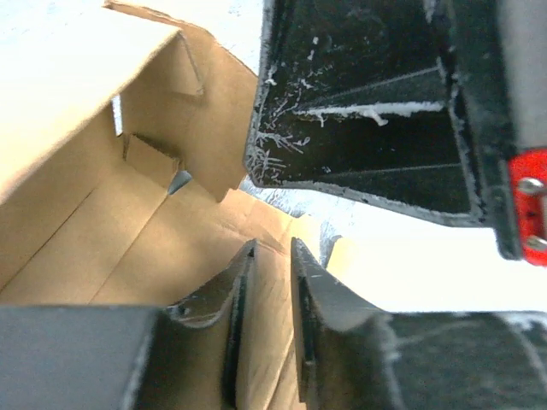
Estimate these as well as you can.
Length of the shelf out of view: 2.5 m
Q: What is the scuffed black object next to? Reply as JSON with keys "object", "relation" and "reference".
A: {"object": "scuffed black object", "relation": "next to", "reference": "open cardboard box"}
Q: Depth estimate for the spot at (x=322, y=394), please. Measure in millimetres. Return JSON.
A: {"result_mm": 67}
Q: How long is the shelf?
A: The shelf is 2.5 m long.
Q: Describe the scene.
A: An open brown cardboard box fills much of the left side, with its folds and flaps visible. A scuffed black object and a red part with metal screws are at the upper right. Dark gripper fingers reach in from the bottom, and parts of the view are very bright.
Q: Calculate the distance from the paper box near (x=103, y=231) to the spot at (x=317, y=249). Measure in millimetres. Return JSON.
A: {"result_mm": 100}
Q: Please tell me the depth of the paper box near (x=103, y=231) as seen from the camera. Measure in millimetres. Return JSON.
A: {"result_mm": 149}
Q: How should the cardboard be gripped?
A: Gently, by an edge or flap
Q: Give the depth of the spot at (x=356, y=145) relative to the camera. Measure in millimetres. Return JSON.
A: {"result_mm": 80}
